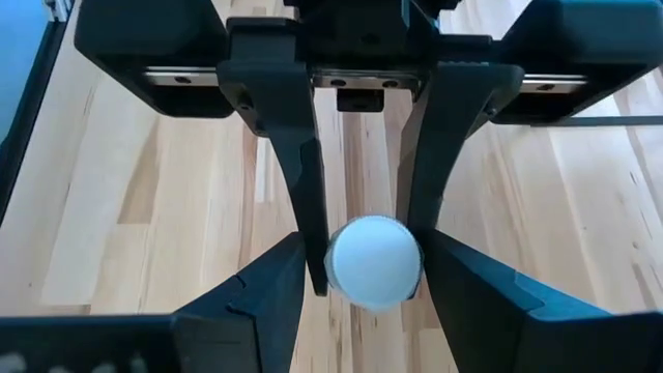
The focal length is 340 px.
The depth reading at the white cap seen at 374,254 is 9.0 cm.
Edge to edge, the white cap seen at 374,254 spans 2.6 cm.
